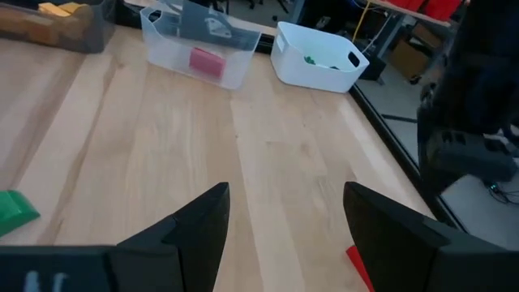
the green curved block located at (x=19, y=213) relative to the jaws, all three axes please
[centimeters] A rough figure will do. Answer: left 21, down 7, forward 8
